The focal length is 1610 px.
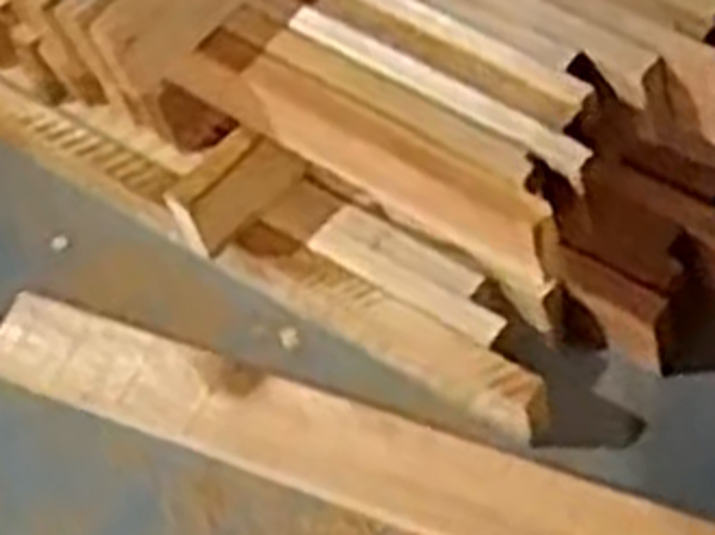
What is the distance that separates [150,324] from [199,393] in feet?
0.179

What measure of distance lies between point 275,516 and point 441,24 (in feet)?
0.806

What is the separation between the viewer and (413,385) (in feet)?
2.630

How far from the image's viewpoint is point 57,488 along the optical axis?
2.632 ft

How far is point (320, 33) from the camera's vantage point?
753 mm

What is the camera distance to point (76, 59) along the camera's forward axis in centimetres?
75.6

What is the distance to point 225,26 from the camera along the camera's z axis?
2.521 ft

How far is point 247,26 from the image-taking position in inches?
30.56

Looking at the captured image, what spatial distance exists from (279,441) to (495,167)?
187 millimetres

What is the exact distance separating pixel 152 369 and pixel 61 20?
0.627 feet

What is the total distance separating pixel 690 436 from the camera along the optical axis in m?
0.758

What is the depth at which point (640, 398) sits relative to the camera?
0.773 metres

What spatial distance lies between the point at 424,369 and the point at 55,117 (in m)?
0.261

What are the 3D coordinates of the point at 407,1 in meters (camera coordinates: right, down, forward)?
(0.023, -0.126, 0.756)

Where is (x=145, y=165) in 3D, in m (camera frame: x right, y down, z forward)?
(-0.113, -0.055, 0.861)

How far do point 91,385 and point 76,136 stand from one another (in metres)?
0.145

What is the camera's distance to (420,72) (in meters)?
0.732

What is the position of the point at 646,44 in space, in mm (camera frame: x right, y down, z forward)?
(128, -99, 713)
